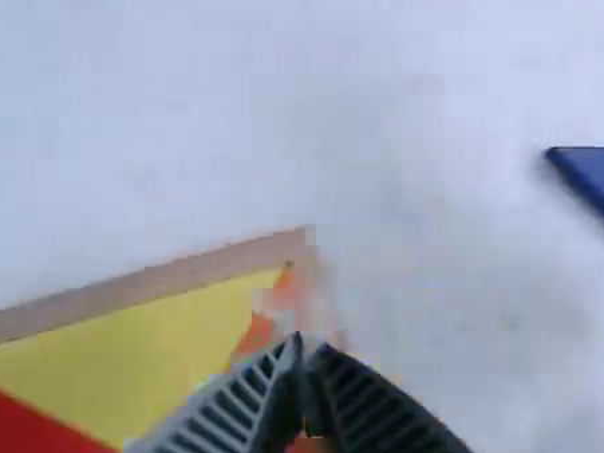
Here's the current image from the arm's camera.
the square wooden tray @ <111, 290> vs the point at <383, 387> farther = the square wooden tray @ <111, 290>
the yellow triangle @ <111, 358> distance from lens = 7 in
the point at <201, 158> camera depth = 8 in
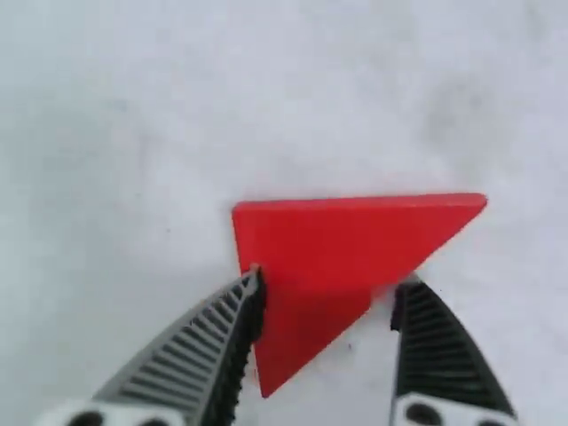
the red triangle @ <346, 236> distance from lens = 5 in
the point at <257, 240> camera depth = 5 in
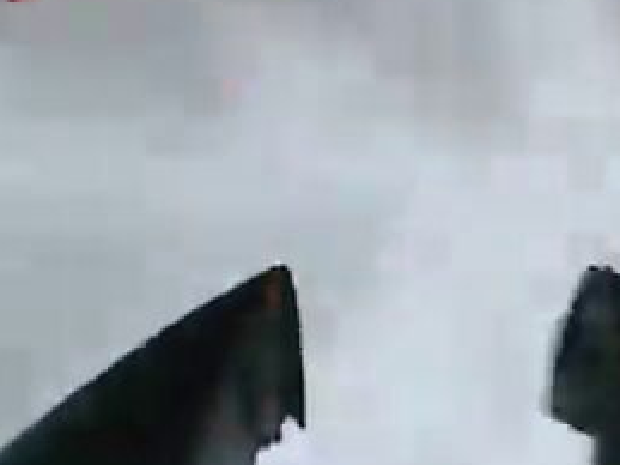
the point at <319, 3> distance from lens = 6 in
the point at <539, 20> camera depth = 6 in
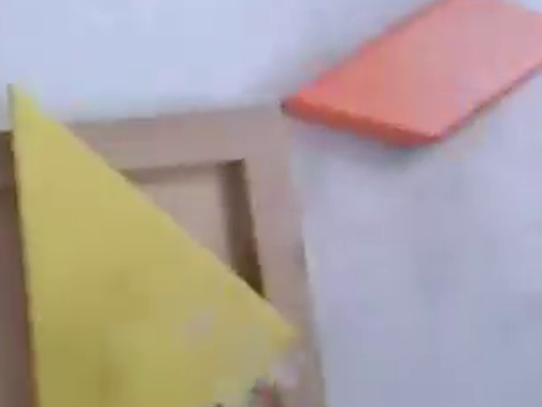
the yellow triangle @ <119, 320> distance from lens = 6 in
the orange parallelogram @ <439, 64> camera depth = 7 in
